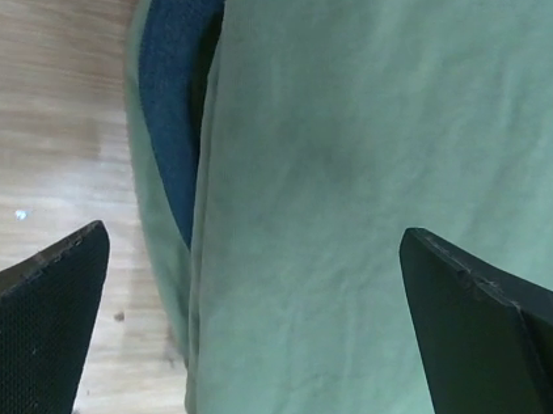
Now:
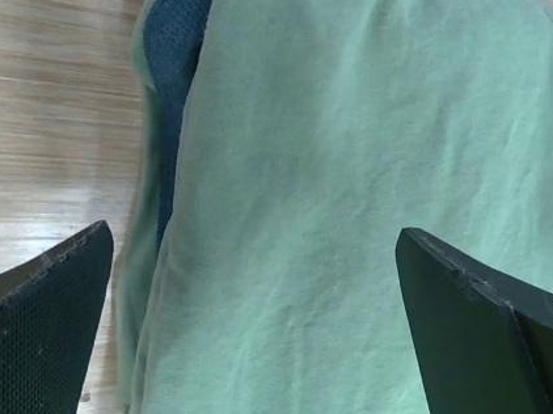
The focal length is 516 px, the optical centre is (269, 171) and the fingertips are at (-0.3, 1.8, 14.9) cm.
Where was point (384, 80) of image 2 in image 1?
[443, 35]
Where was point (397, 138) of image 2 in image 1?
[455, 95]
